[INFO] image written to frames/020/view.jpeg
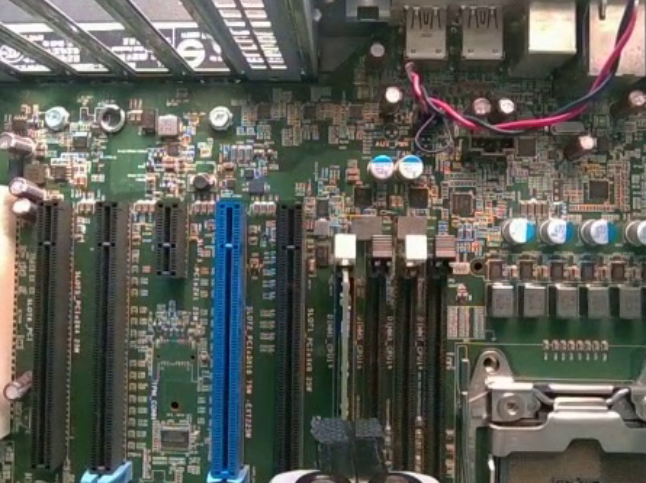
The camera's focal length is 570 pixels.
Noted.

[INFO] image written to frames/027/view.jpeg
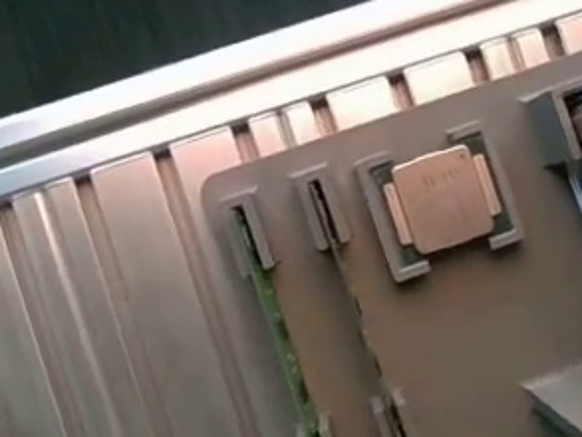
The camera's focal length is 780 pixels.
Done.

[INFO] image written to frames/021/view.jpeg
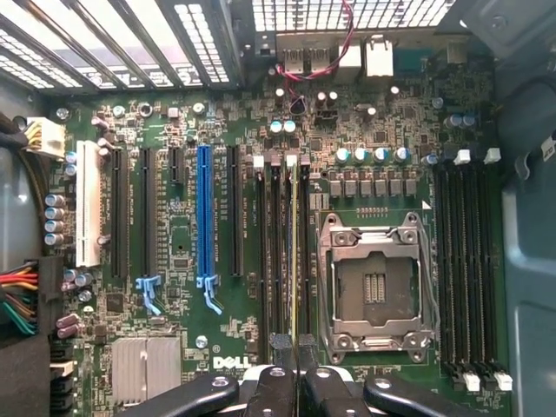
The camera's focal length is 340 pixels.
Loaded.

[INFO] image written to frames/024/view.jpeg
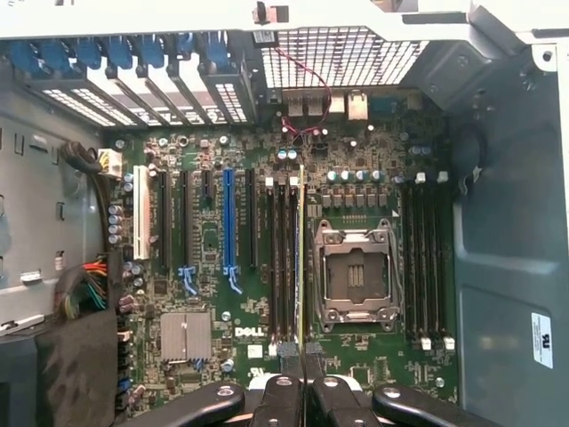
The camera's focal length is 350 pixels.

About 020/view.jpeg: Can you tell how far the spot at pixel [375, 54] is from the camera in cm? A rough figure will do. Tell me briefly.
Depth: 18 cm.
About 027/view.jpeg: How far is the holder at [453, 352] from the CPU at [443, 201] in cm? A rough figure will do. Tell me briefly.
Estimated: 7 cm.
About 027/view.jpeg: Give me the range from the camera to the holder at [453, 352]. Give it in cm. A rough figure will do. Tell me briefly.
37 cm.
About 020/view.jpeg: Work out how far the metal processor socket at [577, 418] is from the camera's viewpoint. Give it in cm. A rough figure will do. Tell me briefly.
19 cm.
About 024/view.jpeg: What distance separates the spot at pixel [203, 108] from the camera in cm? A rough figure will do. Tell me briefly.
Looks like 29 cm.
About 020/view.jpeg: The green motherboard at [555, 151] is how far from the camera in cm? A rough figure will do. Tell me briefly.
Maybe 19 cm.
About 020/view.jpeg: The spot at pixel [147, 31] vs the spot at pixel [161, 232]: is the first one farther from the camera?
No
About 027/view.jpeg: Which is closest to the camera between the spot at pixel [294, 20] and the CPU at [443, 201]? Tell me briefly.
The CPU at [443, 201] is nearer.
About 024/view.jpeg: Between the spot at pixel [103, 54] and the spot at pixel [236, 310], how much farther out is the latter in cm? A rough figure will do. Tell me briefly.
10 cm more distance.
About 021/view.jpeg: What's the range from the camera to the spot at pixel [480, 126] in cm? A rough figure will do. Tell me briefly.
24 cm or so.
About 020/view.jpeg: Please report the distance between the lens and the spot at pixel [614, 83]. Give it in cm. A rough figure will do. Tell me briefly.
I'd estimate 17 cm.
